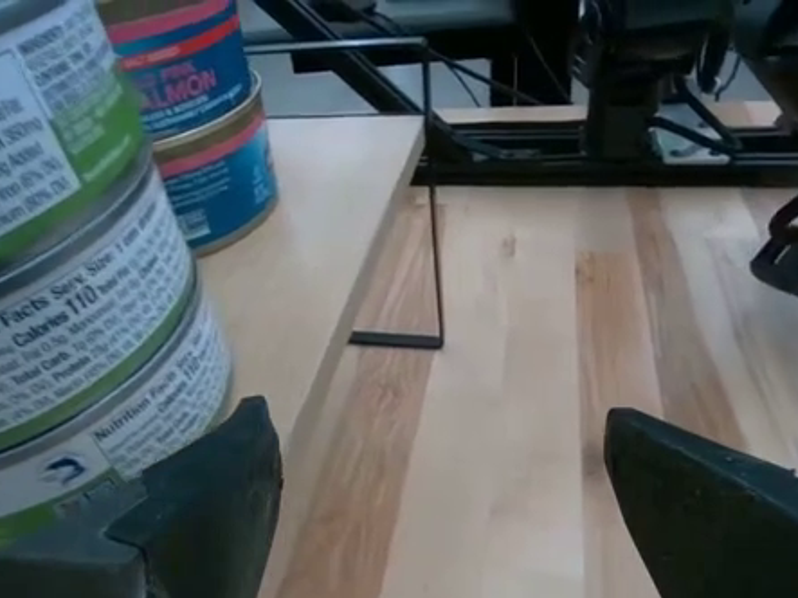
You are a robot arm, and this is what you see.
How far ahead, along the approach direction, is the blue-sided tin at 177,36 from the gripper fingers?
Options: 14.1 inches | 7.1 inches | 3.6 inches
Answer: 3.6 inches
What's the image-vertical offset of the blue-sided tin at 177,36 from the gripper's line in the wrist camera?
Options: up 3.0 inches | down 3.0 inches
Answer: up 3.0 inches
If I wanted my jaws lined up with the blue-sided tin at 177,36, how far would I slide sideways?
Options: left 2.9 inches | right 2.9 inches
Answer: left 2.9 inches
